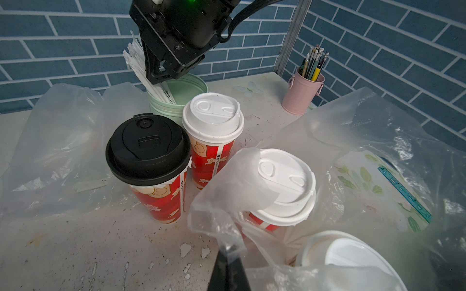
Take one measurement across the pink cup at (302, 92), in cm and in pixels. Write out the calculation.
Physical span ≈ 11.5 cm
Edge pixels: (296, 114), (307, 79)
Span in the image = √((307 - 296)² + (114 - 79)²) = 37 px
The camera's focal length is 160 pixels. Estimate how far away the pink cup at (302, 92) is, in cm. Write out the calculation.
Depth = focal length × physical span / span in the image = 160 × 11.5 / 37 = 49.7 cm
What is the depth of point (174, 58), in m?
0.18
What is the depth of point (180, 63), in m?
0.19
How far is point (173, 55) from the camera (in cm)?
18.3
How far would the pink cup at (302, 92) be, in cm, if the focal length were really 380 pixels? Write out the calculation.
Depth = focal length × physical span / span in the image = 380 × 11.5 / 37 = 118.1 cm
